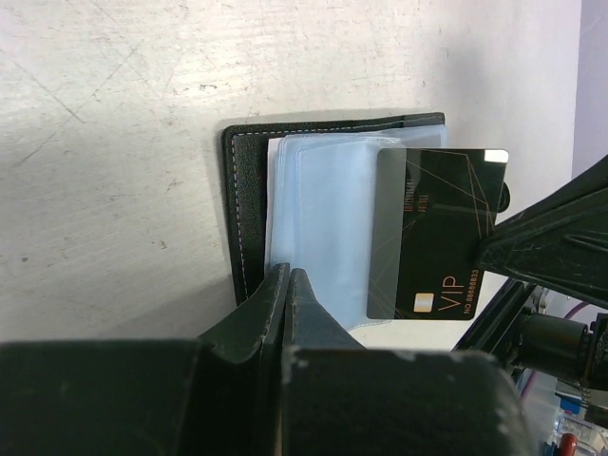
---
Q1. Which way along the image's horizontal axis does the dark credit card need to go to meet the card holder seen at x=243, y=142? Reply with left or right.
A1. left

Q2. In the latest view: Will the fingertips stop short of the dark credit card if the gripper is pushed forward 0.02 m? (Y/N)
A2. Y

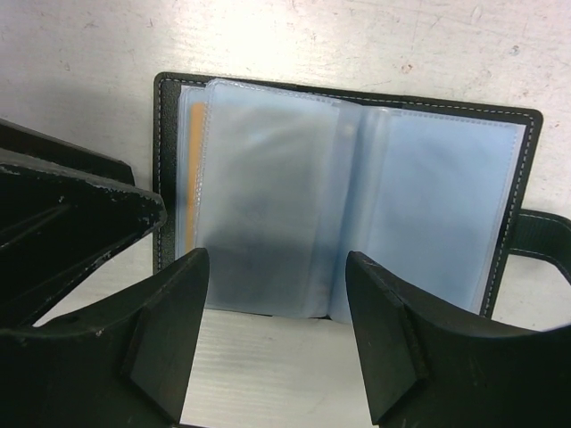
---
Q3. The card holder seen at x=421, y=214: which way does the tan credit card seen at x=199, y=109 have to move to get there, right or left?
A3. right

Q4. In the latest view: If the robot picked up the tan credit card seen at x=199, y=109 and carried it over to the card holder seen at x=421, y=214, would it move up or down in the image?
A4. down

